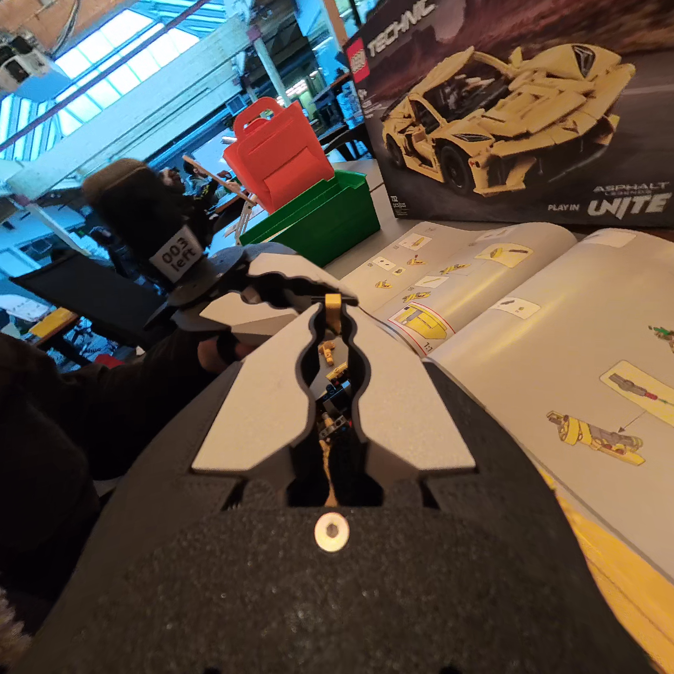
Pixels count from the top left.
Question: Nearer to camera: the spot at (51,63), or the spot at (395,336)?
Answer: the spot at (395,336)

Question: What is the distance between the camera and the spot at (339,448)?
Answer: 23.1cm

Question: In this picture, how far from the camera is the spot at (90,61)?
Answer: 449.4cm

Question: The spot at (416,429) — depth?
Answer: 7.2cm

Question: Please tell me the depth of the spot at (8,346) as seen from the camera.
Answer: 28.3cm

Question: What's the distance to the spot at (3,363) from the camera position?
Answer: 26.6cm

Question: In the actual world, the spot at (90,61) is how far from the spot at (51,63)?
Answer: 202.5cm

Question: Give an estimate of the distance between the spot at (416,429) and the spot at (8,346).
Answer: 40.7cm

